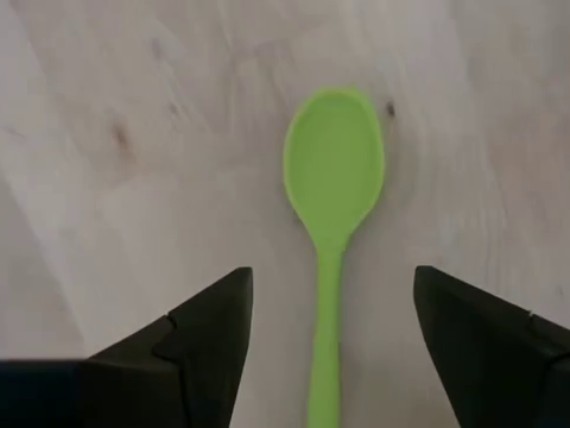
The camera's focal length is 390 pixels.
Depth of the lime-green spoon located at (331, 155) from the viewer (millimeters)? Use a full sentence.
The lime-green spoon located at (331, 155) lies at roughly 165 millimeters from the camera.
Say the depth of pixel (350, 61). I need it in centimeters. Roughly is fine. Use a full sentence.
In camera coordinates, pixel (350, 61) has a depth of 17 centimeters.
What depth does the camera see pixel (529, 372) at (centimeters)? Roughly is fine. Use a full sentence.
Pixel (529, 372) sits 6 centimeters from the camera.
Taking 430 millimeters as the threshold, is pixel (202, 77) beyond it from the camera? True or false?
False
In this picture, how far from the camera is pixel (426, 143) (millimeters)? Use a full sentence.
The depth of pixel (426, 143) is 169 millimeters.
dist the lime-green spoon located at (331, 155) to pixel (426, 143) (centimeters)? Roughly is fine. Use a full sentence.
Between the lime-green spoon located at (331, 155) and pixel (426, 143), the distance is 4 centimeters.
